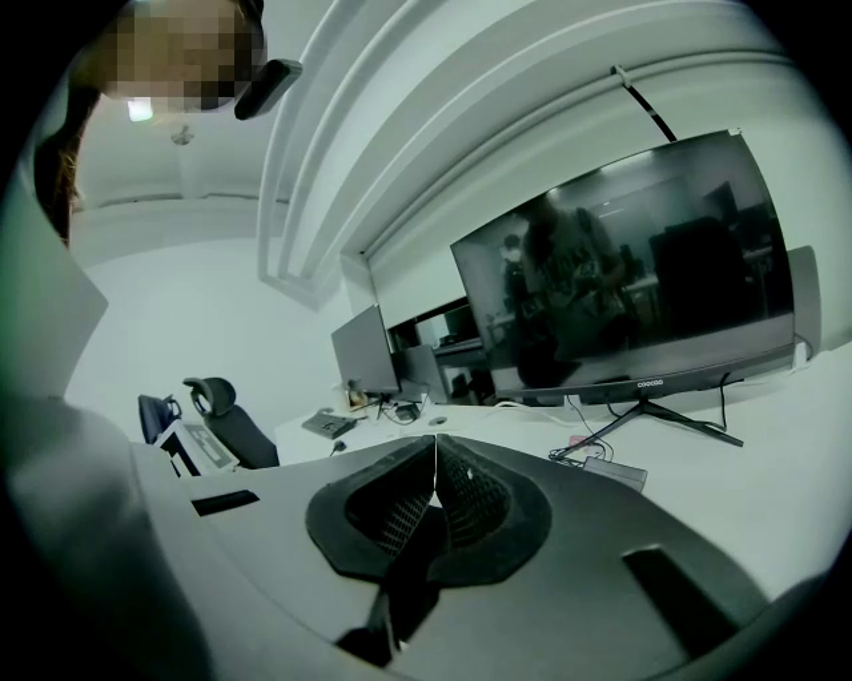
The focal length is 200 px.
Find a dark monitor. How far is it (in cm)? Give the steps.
Location: (362, 351)
Endpoints: (354, 318), (373, 392)
Size in the image = √((373 − 354)² + (392 − 318)²) = 76 px
Real size ≈ 35.4 cm
Depth = focal length × real size ÷ size in the image = 200 × 35.4 ÷ 76 = 93.2 cm
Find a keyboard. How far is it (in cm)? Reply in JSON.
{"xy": [329, 426], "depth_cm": 75.8}
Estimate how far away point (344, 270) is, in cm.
125.3
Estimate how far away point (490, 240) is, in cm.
35.3
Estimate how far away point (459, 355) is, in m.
1.072
